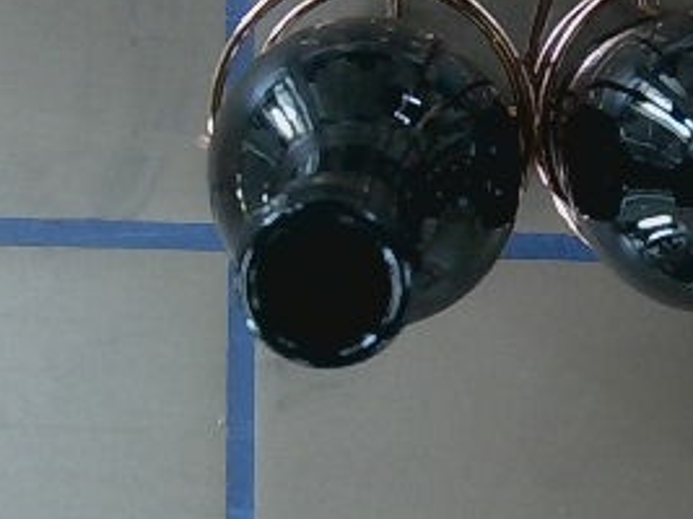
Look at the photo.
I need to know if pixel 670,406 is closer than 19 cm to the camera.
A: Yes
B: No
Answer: B
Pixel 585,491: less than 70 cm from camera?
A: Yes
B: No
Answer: A
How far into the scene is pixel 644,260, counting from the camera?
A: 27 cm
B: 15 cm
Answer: A
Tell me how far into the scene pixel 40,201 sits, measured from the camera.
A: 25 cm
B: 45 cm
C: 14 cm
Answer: B
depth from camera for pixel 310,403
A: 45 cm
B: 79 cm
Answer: A
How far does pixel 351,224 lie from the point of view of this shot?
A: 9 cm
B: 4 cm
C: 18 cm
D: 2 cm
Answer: C
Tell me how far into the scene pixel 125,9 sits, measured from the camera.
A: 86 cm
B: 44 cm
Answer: B
